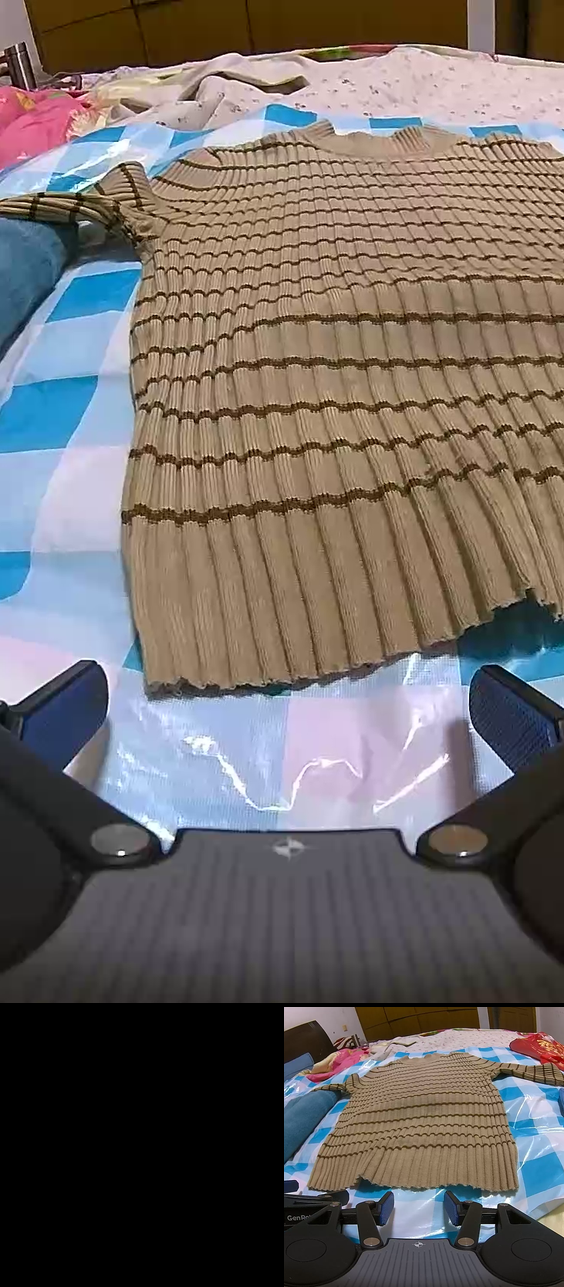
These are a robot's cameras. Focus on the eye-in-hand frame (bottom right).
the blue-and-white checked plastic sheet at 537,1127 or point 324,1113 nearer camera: blue-and-white checked plastic sheet at 537,1127
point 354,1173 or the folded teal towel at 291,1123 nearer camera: point 354,1173
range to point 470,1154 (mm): 192
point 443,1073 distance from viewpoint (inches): 15.6
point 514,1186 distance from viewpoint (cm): 15.1
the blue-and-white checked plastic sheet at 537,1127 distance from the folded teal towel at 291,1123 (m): 0.528
